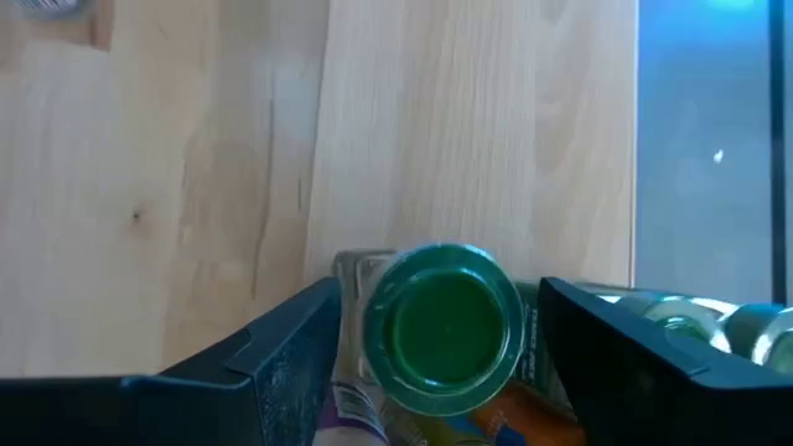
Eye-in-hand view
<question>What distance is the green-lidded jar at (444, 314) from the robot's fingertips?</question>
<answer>Roughly 0.7 cm.</answer>
